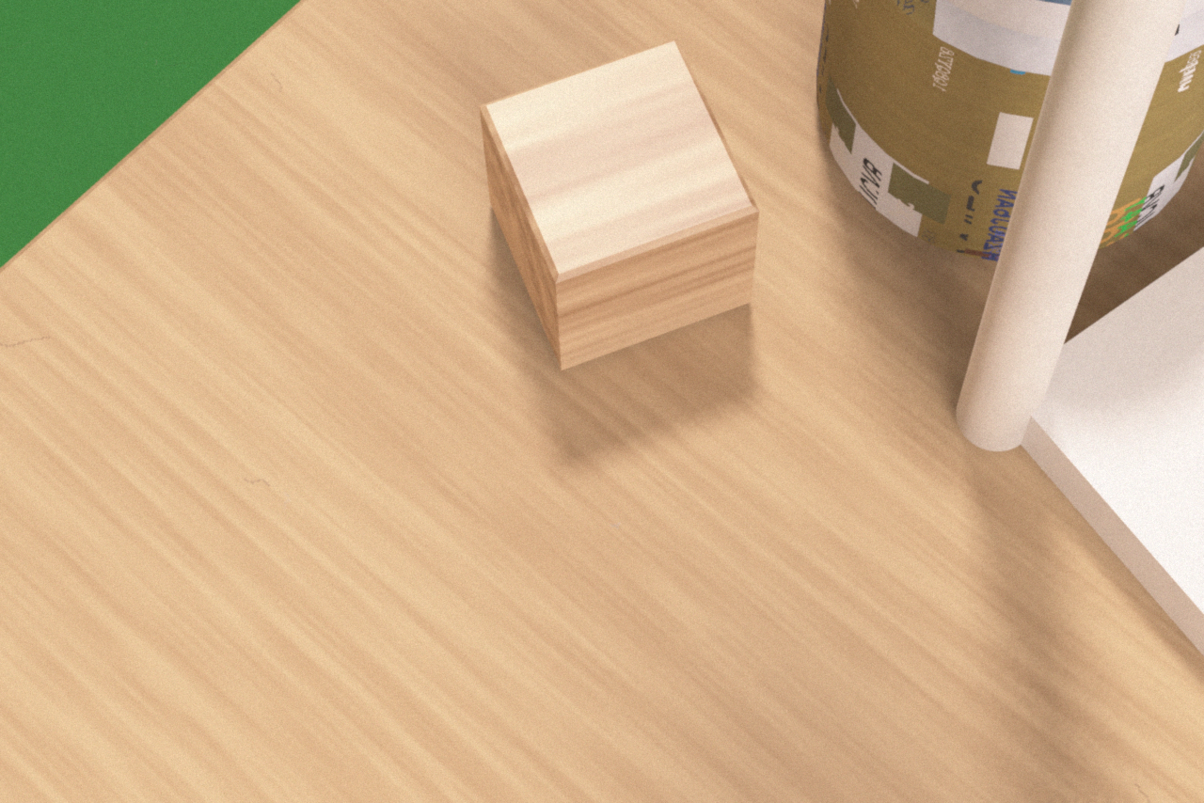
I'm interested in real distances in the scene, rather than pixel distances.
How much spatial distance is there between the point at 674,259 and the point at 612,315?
0.02 m

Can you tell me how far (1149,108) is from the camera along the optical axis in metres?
0.47

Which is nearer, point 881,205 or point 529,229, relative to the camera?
point 529,229

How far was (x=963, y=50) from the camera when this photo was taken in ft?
1.50

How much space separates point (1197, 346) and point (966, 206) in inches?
2.11

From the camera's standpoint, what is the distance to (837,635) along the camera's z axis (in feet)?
1.62

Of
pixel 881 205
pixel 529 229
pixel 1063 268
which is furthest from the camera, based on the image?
pixel 881 205

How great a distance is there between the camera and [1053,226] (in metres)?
0.42

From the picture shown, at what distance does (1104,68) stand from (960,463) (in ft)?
0.48

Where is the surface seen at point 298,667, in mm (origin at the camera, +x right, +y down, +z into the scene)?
(-59, 52, 494)

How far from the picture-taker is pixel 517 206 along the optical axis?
0.49 metres

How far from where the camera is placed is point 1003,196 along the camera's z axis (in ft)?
1.63

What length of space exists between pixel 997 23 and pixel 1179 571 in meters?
0.11

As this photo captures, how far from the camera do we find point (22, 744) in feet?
1.60

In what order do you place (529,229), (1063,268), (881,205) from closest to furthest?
(1063,268)
(529,229)
(881,205)

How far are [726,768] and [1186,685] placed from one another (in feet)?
0.30

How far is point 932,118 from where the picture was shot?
0.48m

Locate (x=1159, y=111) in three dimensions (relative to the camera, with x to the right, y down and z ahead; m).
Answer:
(0.104, -0.054, 0.472)

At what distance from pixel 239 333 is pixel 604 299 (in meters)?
0.08

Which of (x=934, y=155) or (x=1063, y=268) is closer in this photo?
(x=1063, y=268)

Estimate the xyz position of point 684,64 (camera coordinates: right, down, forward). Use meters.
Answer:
(0.016, -0.066, 0.499)

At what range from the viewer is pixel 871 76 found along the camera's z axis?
0.49 meters
